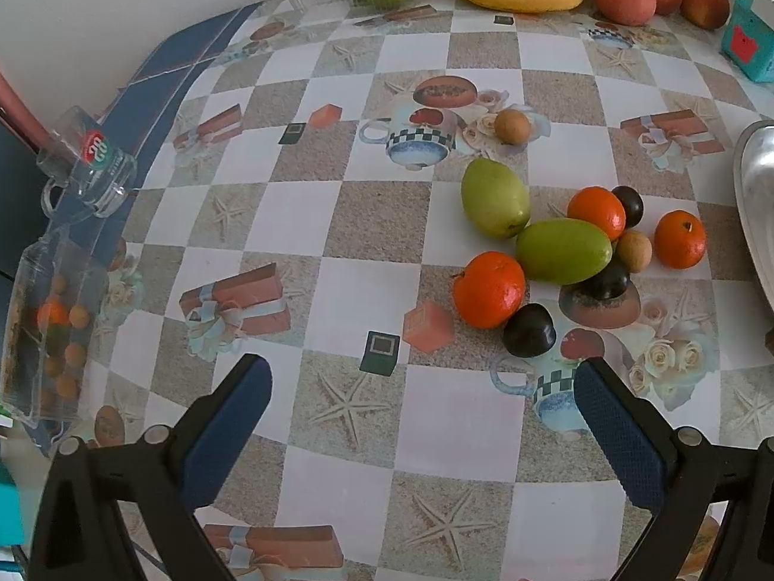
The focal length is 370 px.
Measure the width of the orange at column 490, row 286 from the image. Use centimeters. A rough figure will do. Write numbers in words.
Four centimetres
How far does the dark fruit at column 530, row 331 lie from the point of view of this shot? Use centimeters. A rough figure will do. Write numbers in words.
Seventeen centimetres
